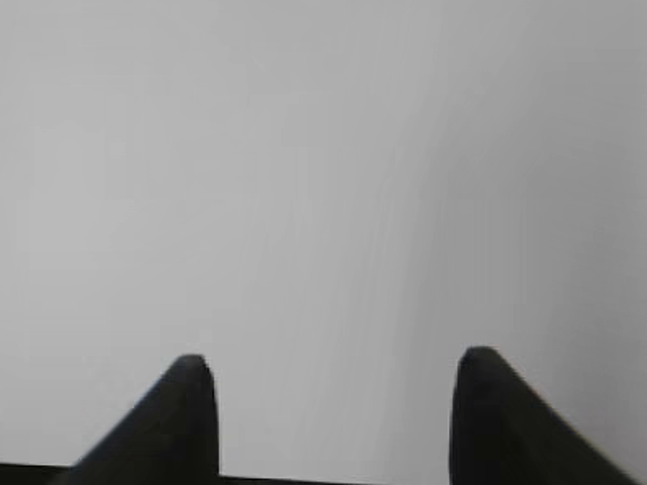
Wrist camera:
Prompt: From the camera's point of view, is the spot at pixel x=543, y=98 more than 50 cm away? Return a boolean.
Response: false

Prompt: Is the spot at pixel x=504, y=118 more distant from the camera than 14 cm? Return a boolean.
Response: true

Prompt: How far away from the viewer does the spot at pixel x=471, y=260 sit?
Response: approximately 32.8 cm

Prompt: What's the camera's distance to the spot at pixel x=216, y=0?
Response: approximately 31.3 cm

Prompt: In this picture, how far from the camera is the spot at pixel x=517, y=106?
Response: approximately 32.2 cm

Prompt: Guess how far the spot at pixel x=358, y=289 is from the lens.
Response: approximately 32.7 cm

